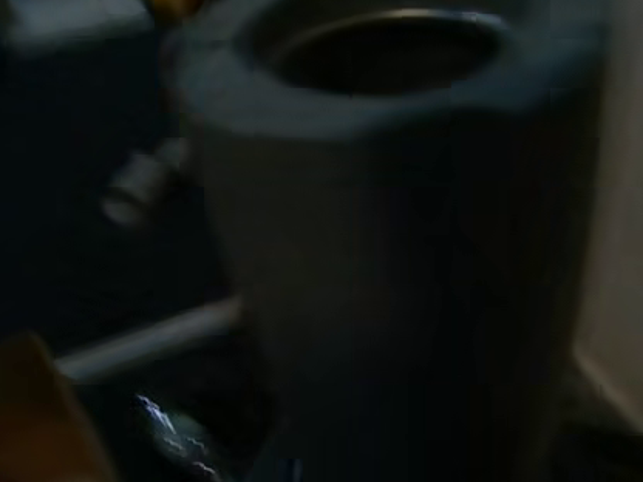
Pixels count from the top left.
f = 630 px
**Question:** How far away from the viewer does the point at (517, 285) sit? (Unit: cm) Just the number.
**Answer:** 5.8

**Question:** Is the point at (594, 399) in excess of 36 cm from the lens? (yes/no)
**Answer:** Yes

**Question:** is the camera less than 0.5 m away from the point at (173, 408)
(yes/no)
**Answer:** No

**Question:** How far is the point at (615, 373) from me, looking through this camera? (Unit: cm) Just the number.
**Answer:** 79.5

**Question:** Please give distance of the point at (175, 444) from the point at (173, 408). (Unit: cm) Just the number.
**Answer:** 5.5

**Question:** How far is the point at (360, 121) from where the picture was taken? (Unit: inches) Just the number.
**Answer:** 1.9

